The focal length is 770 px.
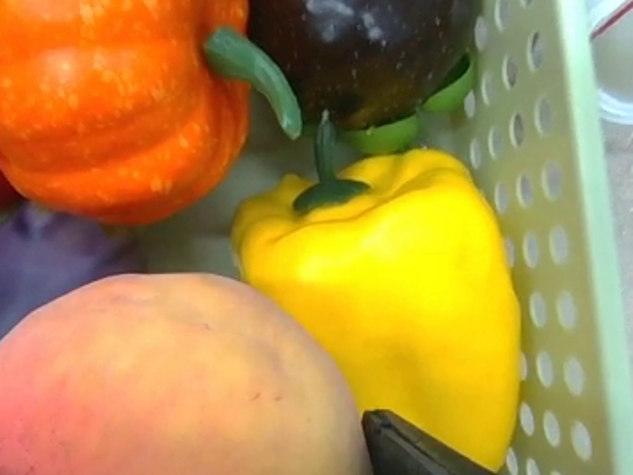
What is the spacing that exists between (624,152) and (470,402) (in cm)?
11.0

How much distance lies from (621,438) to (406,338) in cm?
4.8

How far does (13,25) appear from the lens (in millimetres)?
147

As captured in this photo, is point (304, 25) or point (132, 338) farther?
point (304, 25)

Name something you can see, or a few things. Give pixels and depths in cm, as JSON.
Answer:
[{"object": "purple eggplant", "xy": [11, 287], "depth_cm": 18.6}, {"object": "peach", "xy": [153, 474], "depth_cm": 10.3}]

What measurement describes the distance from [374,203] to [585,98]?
0.165ft

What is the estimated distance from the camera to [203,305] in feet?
0.418

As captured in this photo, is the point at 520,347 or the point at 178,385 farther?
the point at 520,347

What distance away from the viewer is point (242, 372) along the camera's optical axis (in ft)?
0.384

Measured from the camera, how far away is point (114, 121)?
0.153 metres

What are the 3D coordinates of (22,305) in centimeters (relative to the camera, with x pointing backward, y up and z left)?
(-18.5, -1.7, 7.4)

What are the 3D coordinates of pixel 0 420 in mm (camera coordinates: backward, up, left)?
(-107, -27, 47)

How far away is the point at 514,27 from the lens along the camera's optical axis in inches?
7.89

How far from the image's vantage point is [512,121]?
0.678 ft

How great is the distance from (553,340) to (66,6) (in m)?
0.132

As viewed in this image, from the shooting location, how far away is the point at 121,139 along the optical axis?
15.7 cm

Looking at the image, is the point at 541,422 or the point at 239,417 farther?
the point at 541,422

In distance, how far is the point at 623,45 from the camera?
0.641 feet
